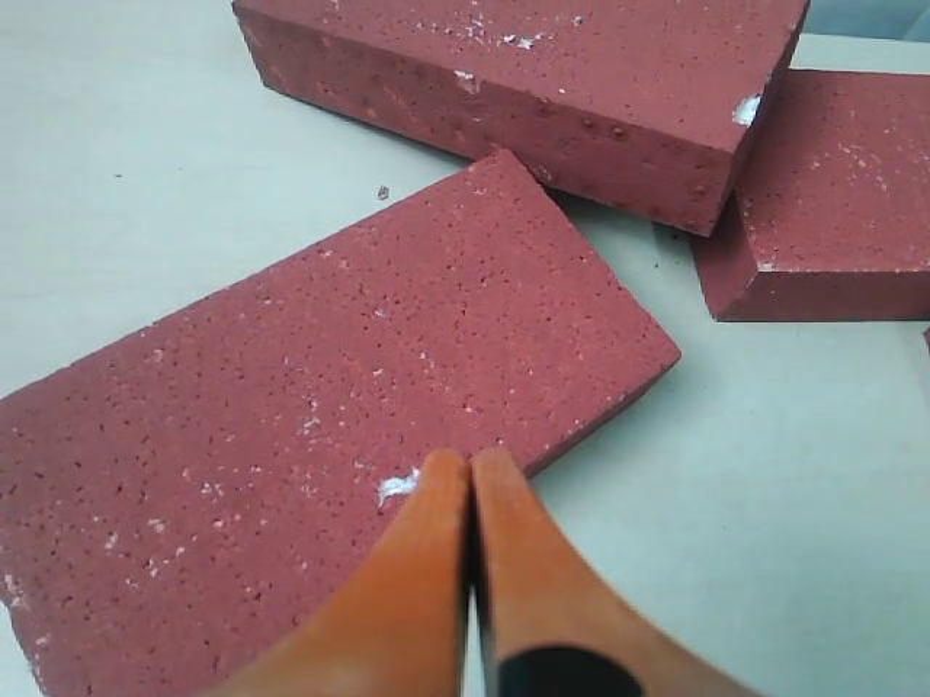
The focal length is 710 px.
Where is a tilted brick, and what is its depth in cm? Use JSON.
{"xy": [552, 60], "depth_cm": 30.0}
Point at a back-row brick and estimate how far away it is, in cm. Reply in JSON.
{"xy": [843, 204], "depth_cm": 33.4}
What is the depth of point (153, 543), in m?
0.225
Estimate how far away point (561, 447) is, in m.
0.275
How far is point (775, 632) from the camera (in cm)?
28.7
